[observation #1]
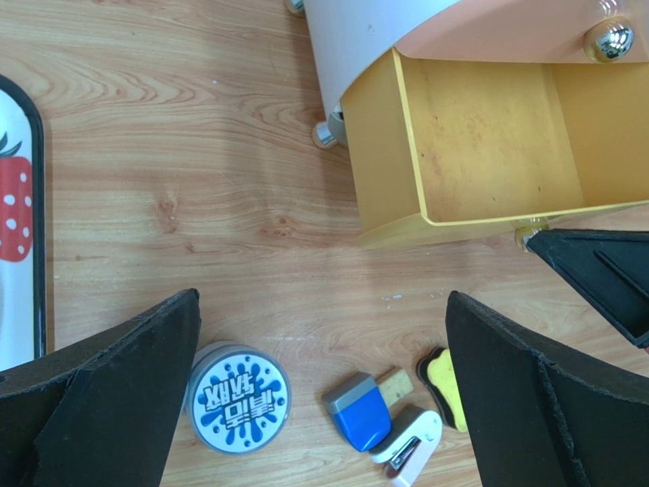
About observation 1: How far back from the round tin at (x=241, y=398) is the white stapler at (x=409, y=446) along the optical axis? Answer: 3.6 inches
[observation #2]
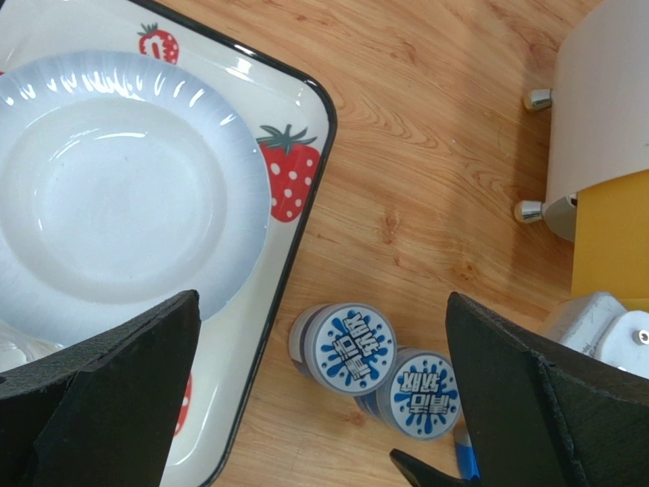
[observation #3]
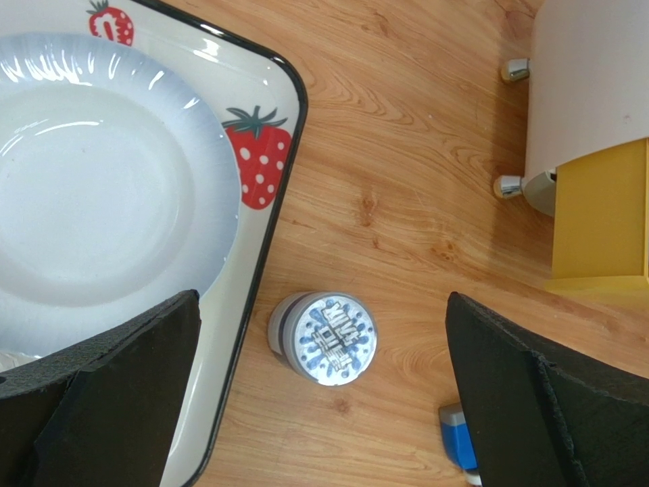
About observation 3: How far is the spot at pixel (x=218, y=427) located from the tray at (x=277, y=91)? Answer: 10.6 inches
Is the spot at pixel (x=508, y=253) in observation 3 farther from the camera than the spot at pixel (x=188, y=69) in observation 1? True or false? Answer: true
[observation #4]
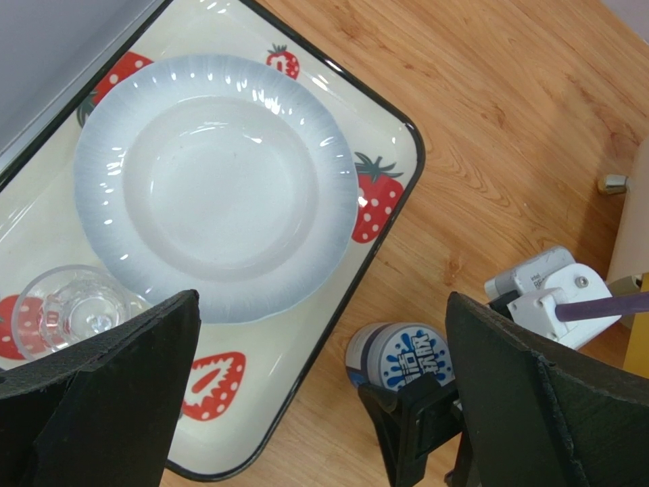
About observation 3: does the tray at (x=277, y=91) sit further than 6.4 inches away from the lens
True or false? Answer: true
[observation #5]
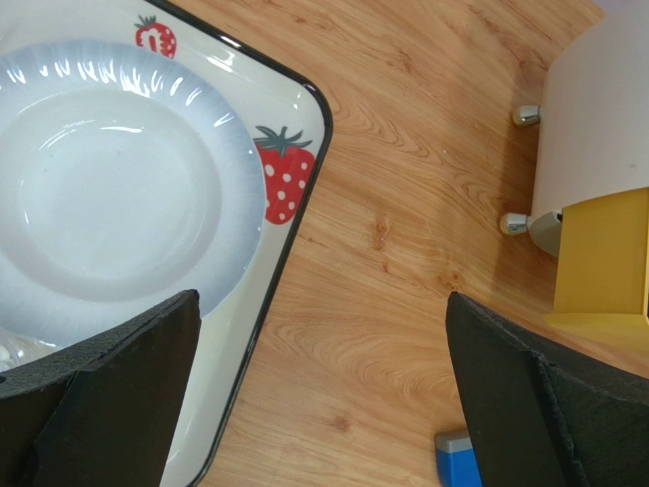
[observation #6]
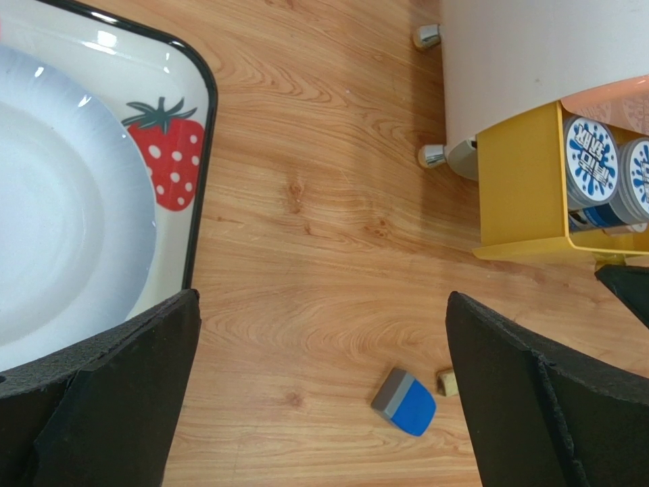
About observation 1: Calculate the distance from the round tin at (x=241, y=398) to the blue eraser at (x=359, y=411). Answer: 4.7 inches
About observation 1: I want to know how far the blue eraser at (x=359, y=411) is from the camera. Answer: 13.7 inches
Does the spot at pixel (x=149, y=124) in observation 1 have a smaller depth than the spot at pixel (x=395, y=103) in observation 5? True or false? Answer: true
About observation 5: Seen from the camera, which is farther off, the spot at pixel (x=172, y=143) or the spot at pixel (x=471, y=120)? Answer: the spot at pixel (x=471, y=120)
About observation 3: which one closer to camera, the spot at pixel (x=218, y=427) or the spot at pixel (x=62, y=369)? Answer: the spot at pixel (x=62, y=369)
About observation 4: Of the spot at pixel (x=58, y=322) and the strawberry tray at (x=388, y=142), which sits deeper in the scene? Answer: the strawberry tray at (x=388, y=142)
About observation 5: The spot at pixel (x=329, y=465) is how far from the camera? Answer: 14.2 inches
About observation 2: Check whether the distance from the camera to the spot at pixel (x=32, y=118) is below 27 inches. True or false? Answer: true
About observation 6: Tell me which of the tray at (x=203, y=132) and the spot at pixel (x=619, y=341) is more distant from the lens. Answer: the spot at pixel (x=619, y=341)
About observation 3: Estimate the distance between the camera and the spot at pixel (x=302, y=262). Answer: 14.5 inches
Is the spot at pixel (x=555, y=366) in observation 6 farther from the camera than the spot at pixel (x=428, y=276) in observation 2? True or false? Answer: false
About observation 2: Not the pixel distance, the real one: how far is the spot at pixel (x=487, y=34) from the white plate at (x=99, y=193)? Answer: 16.5 inches
